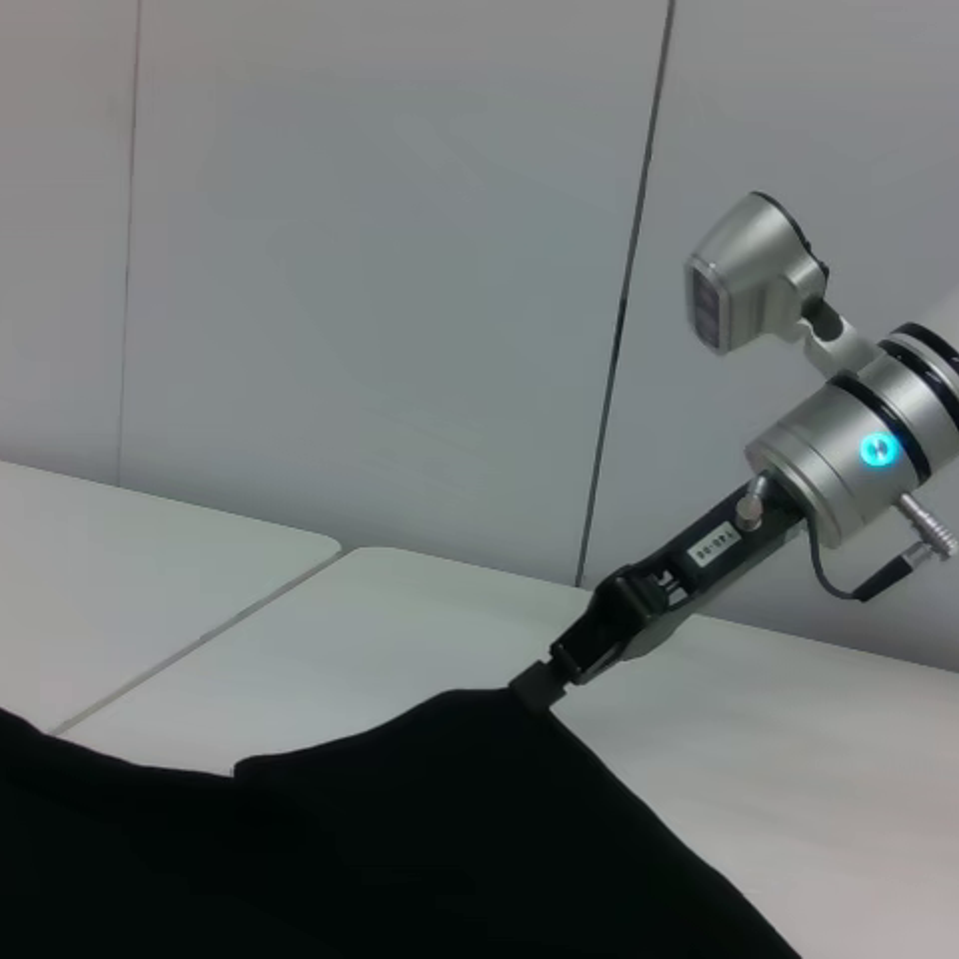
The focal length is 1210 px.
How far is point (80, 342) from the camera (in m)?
0.958
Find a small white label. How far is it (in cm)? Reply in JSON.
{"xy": [714, 546], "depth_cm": 53.7}
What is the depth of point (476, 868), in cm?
47.3
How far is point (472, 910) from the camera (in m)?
0.447
